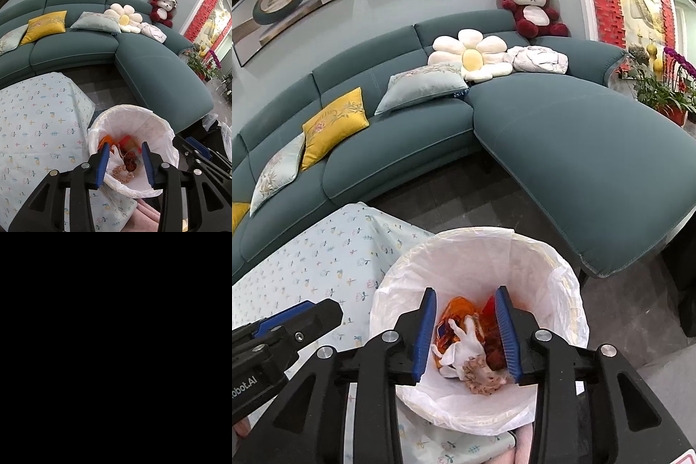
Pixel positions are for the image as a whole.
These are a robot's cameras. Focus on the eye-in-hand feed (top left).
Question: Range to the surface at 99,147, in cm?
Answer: About 40 cm

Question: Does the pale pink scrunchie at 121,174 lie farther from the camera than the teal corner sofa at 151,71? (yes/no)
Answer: No

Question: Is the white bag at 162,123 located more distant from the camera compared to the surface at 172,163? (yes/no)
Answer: Yes

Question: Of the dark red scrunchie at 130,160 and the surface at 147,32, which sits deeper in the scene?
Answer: The surface at 147,32

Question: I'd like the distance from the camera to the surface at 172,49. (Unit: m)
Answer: About 1.02 m

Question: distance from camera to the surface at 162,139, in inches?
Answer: About 13 in

